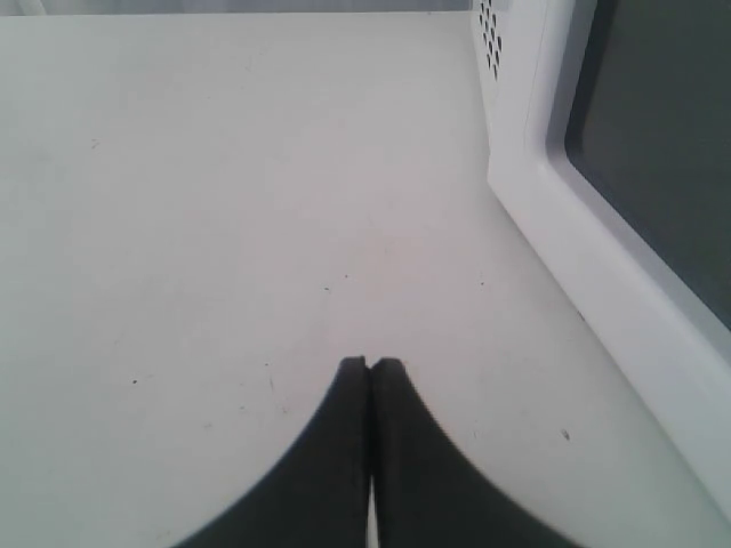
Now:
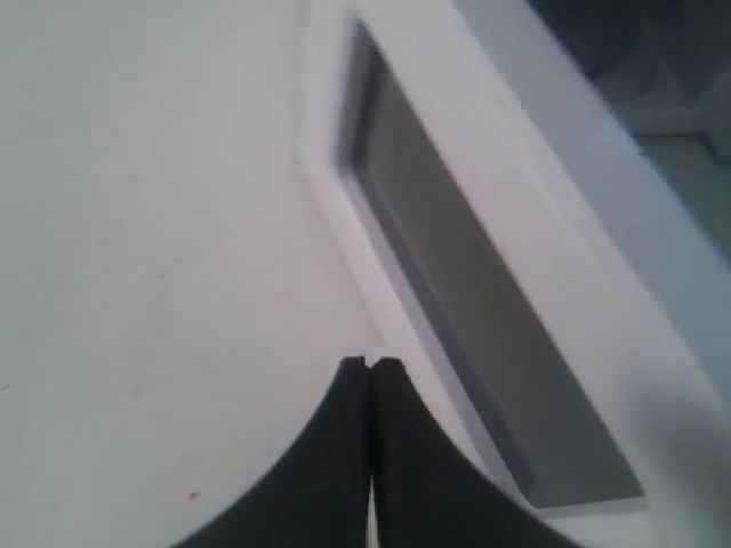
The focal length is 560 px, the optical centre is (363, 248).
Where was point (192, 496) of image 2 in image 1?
out of view
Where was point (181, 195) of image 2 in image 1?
[339, 215]
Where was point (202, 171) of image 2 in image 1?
[364, 197]
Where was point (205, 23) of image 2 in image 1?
[375, 90]
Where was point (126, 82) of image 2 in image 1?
[294, 129]
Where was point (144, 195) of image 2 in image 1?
[300, 213]
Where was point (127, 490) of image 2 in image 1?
hidden
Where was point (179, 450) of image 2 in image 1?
hidden
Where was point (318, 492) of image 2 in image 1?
on the gripper
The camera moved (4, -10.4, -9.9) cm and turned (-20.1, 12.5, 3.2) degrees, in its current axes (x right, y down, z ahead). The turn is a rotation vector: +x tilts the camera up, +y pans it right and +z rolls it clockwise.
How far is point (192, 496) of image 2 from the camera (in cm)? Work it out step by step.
In image 1: out of view, so can't triangulate
Depth ~ 32.7 cm
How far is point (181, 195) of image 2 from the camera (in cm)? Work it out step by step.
In image 1: (339, 215)
Lens distortion: small
Without the rotation = (339, 215) rotated by (20.1, -12.5, -3.2) degrees = (196, 4)
Shift in y = 4 - 195 = -191 px
Pixels from centre = 4 - 248 = -244 px
Depth = (focal length * move down - pixels from centre * move ahead) / shift = (560 * (-10.4) - (-244) * (-9.9)) / (-191) = (-5824 - 2415.6) / (-191) = -8239.6 / (-191) = 43.1 cm
